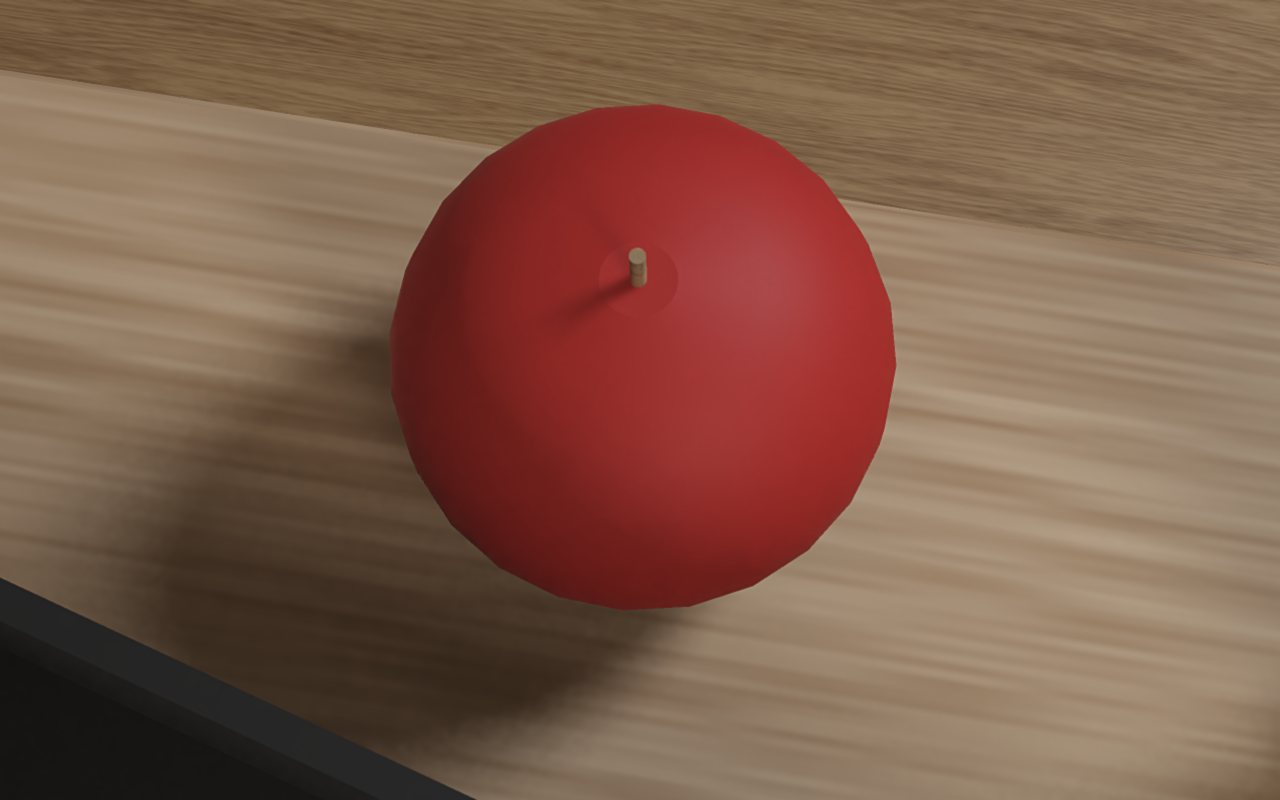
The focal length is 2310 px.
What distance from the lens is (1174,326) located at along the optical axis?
16.86 inches

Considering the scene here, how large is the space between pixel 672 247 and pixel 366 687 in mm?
109

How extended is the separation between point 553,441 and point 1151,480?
127 millimetres

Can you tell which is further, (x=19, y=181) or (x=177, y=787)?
(x=19, y=181)

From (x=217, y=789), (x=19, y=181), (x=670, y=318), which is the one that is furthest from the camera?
(x=19, y=181)

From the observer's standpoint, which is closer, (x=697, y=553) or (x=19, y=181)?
(x=697, y=553)

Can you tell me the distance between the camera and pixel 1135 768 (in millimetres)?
405

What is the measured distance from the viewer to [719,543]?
36.0 centimetres

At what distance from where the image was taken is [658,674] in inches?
16.18

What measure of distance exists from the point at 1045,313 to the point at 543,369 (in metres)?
0.121

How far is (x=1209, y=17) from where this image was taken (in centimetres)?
115.0

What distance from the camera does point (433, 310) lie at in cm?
36.3

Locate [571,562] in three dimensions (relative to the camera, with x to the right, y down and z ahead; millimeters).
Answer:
(-11, 26, 363)

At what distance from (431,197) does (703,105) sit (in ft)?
2.342

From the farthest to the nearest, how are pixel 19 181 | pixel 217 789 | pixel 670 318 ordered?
pixel 19 181
pixel 217 789
pixel 670 318

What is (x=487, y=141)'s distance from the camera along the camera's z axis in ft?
3.729

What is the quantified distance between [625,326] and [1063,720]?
0.118 metres

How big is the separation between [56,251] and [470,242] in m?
0.113

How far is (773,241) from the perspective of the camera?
0.357m

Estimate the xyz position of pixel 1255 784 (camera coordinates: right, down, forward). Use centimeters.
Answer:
(10.8, 6.7, 40.4)

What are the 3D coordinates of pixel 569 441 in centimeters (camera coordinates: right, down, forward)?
(-1.1, 0.6, 35.0)

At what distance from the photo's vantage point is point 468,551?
1.372ft
